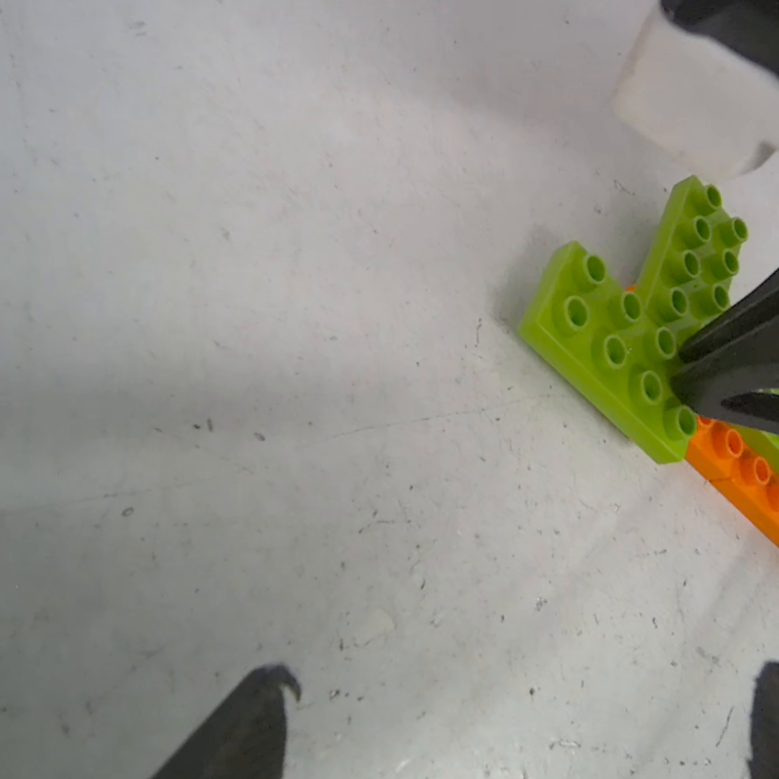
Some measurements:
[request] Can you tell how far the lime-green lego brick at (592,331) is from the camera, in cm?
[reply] around 18.1 centimetres
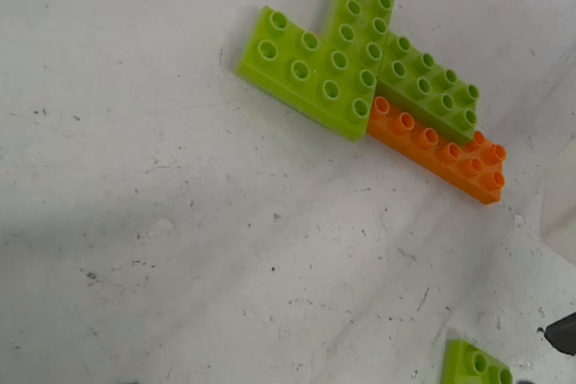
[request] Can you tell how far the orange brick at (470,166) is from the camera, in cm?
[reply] around 25.3 centimetres
